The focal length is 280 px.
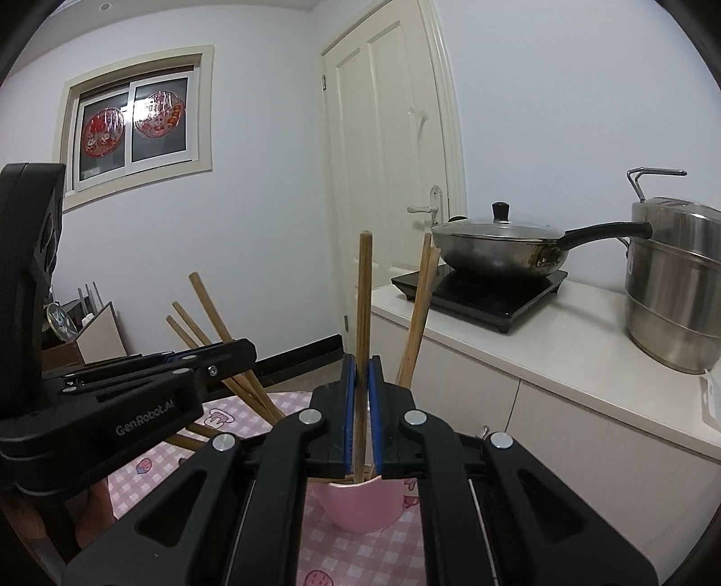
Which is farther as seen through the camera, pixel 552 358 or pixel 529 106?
pixel 529 106

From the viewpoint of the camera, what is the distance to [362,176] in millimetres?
1310

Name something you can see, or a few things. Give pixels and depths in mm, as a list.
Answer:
- pink cup (361, 505): 167 mm

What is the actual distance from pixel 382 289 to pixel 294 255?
1078 millimetres

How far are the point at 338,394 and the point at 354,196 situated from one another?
4.676 feet

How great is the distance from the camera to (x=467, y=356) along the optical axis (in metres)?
0.39

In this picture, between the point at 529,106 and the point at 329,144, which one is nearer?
the point at 529,106

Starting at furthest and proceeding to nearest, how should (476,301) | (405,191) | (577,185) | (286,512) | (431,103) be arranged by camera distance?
(405,191), (431,103), (577,185), (476,301), (286,512)

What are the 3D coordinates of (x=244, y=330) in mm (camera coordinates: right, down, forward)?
(-685, 220, 1557)

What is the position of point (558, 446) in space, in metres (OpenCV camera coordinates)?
(0.270, 0.206, 0.262)

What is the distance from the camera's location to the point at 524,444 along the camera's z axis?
1.030ft

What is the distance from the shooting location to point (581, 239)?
0.32 meters

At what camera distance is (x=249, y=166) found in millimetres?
1360

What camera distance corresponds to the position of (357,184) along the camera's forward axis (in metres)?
1.36

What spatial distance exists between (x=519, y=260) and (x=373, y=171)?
0.98 meters

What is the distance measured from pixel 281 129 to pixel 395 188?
836 mm

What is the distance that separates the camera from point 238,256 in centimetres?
144.9

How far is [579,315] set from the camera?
1.368ft
